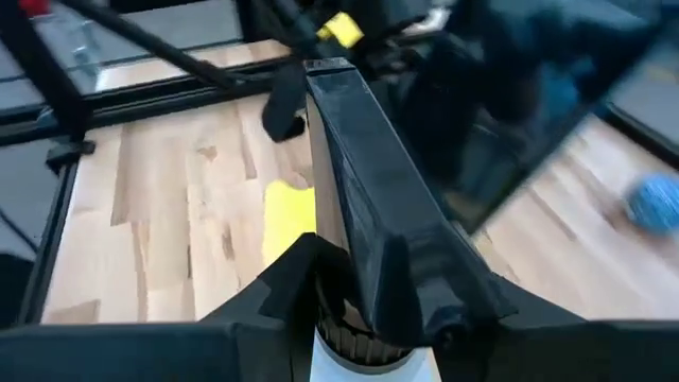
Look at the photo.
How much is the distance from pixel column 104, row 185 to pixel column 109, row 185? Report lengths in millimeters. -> 7mm
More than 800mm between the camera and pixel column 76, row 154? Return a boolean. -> false
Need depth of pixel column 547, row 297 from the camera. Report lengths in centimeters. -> 32.8cm
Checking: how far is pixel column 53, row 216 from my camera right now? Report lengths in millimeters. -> 415mm
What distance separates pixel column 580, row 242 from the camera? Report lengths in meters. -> 0.367m
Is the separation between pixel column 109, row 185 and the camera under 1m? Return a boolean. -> true
